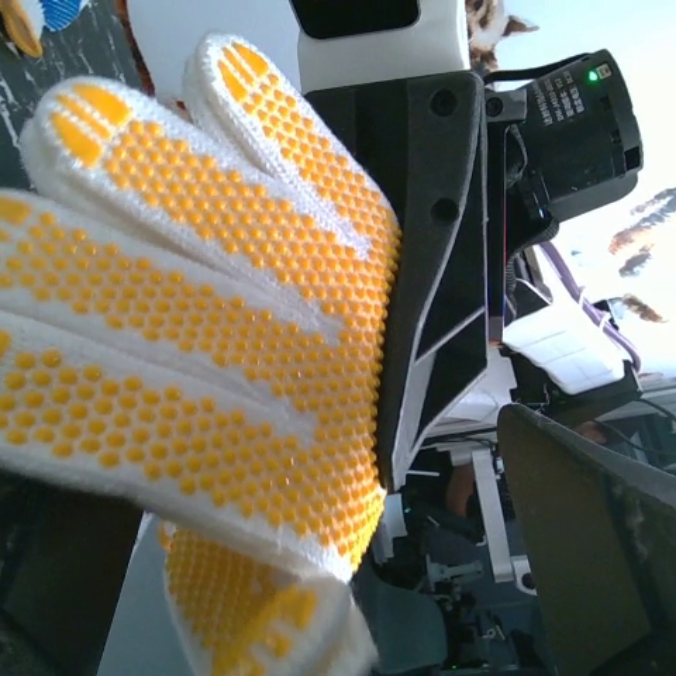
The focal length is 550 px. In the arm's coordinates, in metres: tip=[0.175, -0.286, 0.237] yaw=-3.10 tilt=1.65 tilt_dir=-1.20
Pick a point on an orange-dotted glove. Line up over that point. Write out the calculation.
Orange-dotted glove: at (154, 331)
Where the gripper would land: (327, 412)
Offset right in the picture ≈ -0.046 m
Offset up in the picture ≈ -0.026 m (measured parallel to the ground, though from here the point appears above the landing spot)
Picture right, in the arm's axes = (cos(yaw), sin(yaw)) = (cos(-3.10), sin(-3.10)) = (-0.999, -0.042)
Picture up, in the arm's axes = (-sin(yaw), cos(yaw)) = (0.042, -0.999)
Move = offset right * picture right + offset up * picture up = -0.046 * (-0.999, -0.042) + (-0.026) * (0.042, -0.999) = (0.045, 0.028) m
New position = tip + move = (0.175, -0.286) + (0.045, 0.028) = (0.220, -0.258) m
Length of the move = sqrt(0.045^2 + 0.028^2) = 0.053 m
Lined up before the move (within 0.02 m)? 0.053 >= 0.02, so no
